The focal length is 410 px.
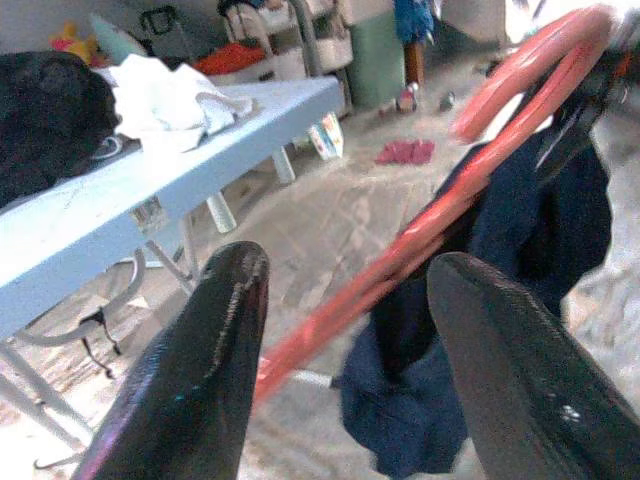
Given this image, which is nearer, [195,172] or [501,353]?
[501,353]

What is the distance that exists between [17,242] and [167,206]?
0.132m

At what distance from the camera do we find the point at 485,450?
75mm

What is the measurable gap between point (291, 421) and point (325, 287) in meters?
0.452

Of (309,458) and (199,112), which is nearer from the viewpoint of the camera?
(199,112)

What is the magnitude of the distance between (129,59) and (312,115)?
0.249 metres

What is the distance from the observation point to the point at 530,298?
0.240 feet

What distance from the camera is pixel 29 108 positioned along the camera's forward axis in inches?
18.59

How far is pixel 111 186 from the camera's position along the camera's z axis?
43.5 cm

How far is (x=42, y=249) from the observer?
1.132ft

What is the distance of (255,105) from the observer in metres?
0.570

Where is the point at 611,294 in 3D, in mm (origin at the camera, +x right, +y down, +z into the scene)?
(745, 143, 1055)

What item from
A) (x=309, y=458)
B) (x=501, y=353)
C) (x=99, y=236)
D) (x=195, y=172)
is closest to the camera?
(x=501, y=353)

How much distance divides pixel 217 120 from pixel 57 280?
260 millimetres

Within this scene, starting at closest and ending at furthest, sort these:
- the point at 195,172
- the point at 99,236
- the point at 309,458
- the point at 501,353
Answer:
the point at 501,353
the point at 99,236
the point at 195,172
the point at 309,458

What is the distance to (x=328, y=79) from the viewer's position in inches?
23.56

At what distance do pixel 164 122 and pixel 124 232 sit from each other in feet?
0.497

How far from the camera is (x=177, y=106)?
45.7cm

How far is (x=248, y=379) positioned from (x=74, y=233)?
352 millimetres

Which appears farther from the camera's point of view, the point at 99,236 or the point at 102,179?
the point at 102,179

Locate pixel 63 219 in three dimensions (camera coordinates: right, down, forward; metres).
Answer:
(-0.250, -0.019, 0.391)

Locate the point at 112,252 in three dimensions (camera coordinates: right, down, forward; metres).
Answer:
(-0.194, 0.012, 0.374)

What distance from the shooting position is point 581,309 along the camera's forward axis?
1.036m
